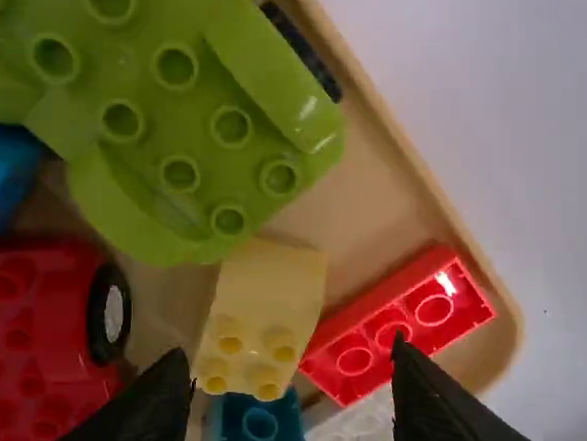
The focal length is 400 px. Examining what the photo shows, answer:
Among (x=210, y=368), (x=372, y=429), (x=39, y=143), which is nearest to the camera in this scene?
(x=39, y=143)

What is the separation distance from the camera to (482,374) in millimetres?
155

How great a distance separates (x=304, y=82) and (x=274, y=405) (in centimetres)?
11.4

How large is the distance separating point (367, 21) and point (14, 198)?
10.2 centimetres

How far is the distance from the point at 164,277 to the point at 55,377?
0.133 ft

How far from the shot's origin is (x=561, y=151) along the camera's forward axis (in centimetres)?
12.7

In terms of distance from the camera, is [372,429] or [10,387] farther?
[372,429]

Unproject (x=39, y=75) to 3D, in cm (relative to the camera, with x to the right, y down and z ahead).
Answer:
(-5.0, -2.8, 7.7)

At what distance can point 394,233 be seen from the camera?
131 mm

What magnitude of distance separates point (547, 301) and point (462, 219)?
0.058 m

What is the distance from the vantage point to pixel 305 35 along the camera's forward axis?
0.103m

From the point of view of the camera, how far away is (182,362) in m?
0.088

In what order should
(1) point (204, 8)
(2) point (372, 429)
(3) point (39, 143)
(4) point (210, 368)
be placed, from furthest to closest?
(2) point (372, 429) > (4) point (210, 368) > (3) point (39, 143) > (1) point (204, 8)

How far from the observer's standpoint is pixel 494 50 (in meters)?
0.111

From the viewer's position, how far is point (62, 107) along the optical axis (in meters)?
0.082

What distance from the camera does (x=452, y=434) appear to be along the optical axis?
6.2 cm

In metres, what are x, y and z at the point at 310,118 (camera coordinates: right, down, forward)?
(0.004, -0.021, 0.082)

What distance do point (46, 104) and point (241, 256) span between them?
60 mm

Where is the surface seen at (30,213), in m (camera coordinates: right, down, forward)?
(-0.076, -0.002, 0.113)

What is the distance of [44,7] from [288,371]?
0.109 meters

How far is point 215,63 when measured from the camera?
79 millimetres
